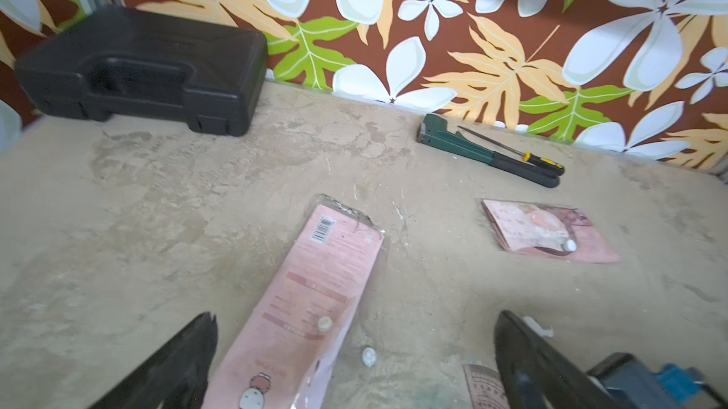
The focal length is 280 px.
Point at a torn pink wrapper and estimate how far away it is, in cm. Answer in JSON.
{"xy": [269, 381], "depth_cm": 20.7}
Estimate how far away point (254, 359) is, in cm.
21.4
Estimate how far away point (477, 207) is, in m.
0.376
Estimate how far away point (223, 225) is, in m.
0.287
